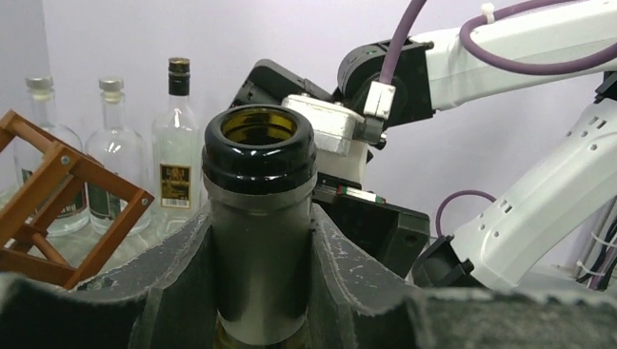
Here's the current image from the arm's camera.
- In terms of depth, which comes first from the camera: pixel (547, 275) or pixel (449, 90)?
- Pixel (449, 90)
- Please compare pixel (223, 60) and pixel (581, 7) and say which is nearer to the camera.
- Pixel (581, 7)
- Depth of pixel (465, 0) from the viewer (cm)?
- About 59.2 cm
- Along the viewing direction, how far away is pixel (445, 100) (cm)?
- About 32.5 cm
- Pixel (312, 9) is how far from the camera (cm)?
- About 63.1 cm
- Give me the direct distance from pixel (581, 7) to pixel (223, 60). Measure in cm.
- About 52.0 cm
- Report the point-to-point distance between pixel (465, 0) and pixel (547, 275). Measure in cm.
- About 44.9 cm
